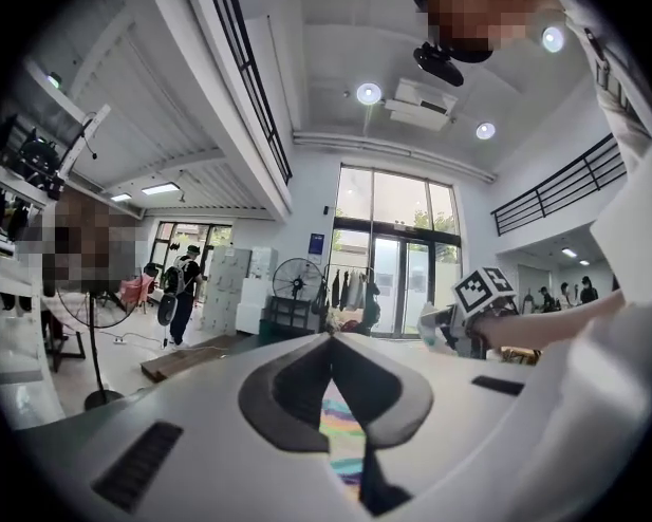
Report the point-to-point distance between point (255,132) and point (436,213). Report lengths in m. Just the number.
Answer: 4.51
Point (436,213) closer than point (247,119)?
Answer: no
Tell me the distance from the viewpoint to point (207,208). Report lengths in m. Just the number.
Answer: 3.51
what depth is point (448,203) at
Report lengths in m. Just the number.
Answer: 3.82
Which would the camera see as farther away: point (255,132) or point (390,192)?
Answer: point (390,192)
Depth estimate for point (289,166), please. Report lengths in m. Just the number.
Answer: 3.34
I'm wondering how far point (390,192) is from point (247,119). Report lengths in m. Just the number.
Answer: 3.66
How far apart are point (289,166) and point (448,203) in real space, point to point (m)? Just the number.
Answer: 4.51
